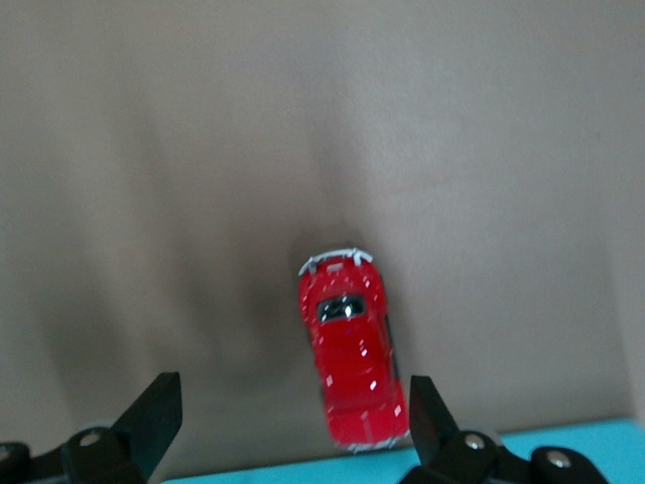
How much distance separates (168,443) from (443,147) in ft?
0.605

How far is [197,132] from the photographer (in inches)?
8.36

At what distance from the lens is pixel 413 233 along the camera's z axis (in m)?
0.215

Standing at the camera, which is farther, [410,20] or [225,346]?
[225,346]

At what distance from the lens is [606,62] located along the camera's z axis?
19.6cm

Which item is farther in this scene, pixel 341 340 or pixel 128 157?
pixel 128 157

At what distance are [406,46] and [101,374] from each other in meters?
0.259

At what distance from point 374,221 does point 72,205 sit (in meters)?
0.173

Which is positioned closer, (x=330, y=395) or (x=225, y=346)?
(x=330, y=395)

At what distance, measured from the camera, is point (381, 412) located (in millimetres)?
197

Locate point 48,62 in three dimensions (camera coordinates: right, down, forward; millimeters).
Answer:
(-151, -99, 211)

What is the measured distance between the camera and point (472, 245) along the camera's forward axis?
8.45 inches

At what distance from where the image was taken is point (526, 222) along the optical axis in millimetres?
211

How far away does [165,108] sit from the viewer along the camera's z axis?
8.32 inches

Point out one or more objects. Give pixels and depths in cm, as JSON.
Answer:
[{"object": "blue box", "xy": [368, 469], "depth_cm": 22.8}, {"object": "red beetle toy", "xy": [351, 359], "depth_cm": 19.3}]

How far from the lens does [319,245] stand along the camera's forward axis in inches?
8.61

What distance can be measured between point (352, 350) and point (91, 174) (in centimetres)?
17.4

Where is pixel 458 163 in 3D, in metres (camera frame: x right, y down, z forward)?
(0.071, -0.043, 0.208)
